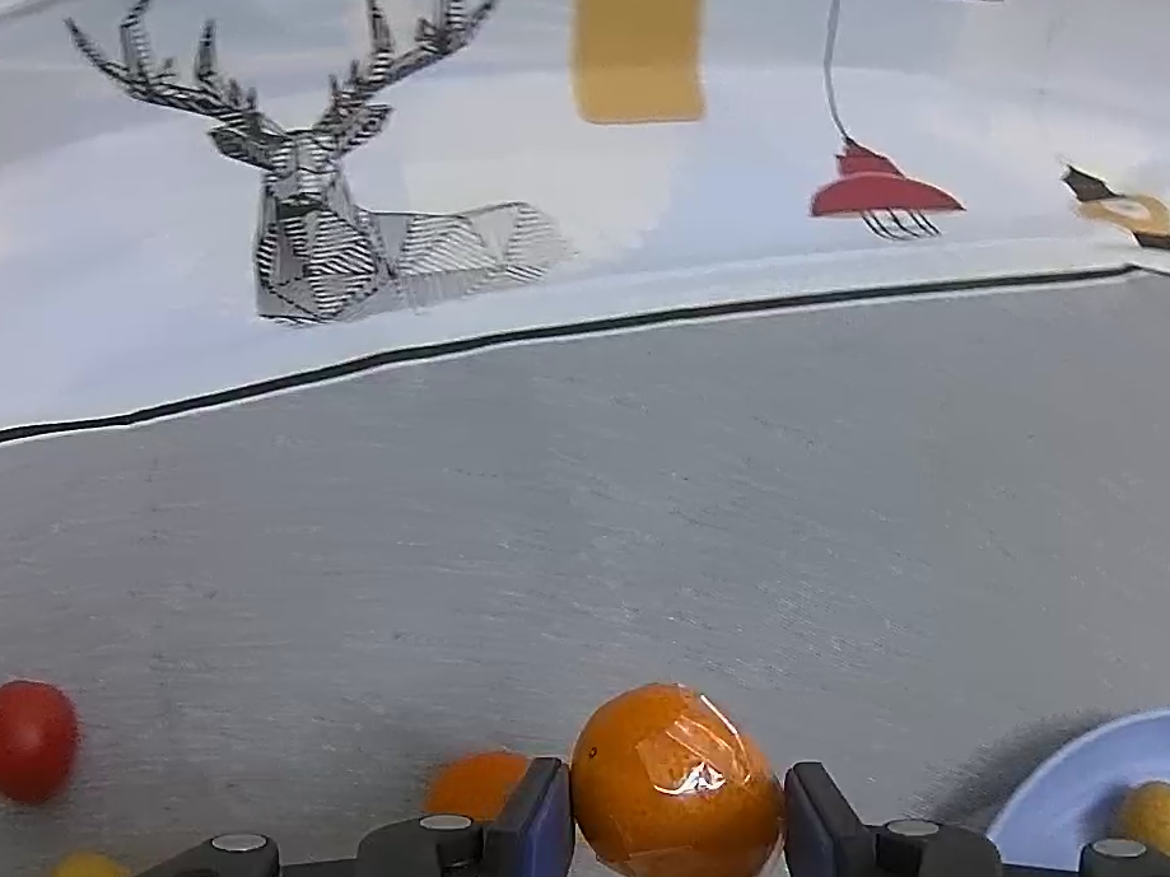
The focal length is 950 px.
### As a shutter curtain closes across the frame starting from the right, which is hidden last, the small orange fruit located at column 471, row 785 or the yellow-brown round fruit located at column 677, row 797?
the small orange fruit

### Would shifting the yellow-brown round fruit located at column 677, row 797 to the left, in the camera's view, reduce its clearance from the small yellow fruit located at column 83, row 867?
yes

### With two side-by-side cameras at this spot, which would have the bigger pixel offset between views: the yellow-brown round fruit located at column 677, row 797 or the small orange fruit located at column 471, row 785?
the yellow-brown round fruit

### If someone pokes the right side of the small yellow fruit located at column 83, row 867 from the camera's perspective, does it slide closer or farther with respect to the small orange fruit located at column 471, row 785?
farther

